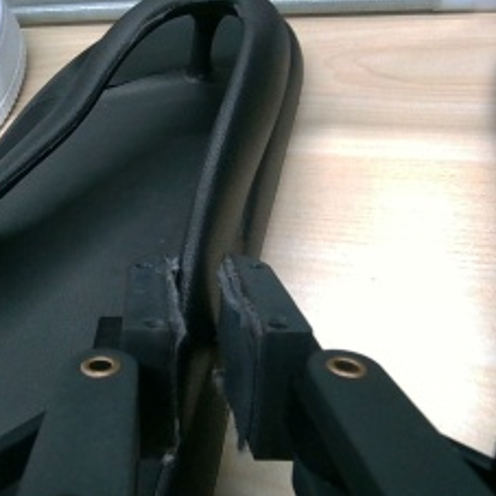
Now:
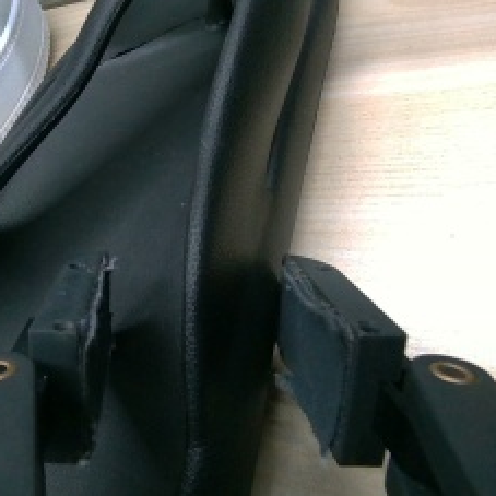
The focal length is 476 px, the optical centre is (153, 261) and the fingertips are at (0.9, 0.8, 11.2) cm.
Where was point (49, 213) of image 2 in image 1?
[30, 231]
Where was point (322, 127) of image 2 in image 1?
[281, 177]
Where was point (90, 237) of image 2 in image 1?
[73, 259]
